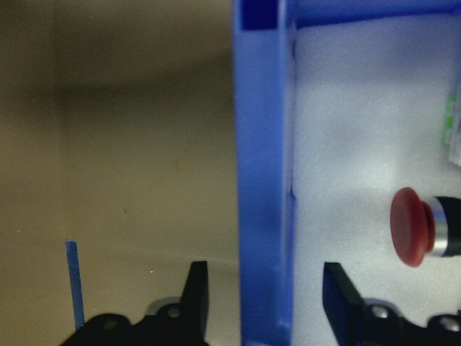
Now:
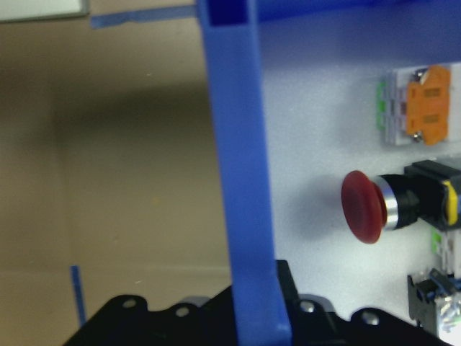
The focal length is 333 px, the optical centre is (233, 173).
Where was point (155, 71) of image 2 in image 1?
out of view
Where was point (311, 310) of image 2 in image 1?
on the gripper
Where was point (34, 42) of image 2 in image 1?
out of view
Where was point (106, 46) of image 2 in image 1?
out of view
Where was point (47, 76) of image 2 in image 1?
out of view
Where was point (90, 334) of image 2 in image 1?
on the gripper
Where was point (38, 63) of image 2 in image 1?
out of view
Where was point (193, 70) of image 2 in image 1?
out of view
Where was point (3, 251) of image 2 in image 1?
out of view
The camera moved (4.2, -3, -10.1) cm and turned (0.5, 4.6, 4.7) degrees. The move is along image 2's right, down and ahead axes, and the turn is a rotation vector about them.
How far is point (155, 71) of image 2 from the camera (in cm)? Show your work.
In image 1: out of view, so can't triangulate
Estimated depth ≈ 29.6 cm
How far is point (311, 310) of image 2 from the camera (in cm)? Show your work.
In image 1: it moves with the camera, so can't triangulate
Estimated depth ≈ 10.9 cm
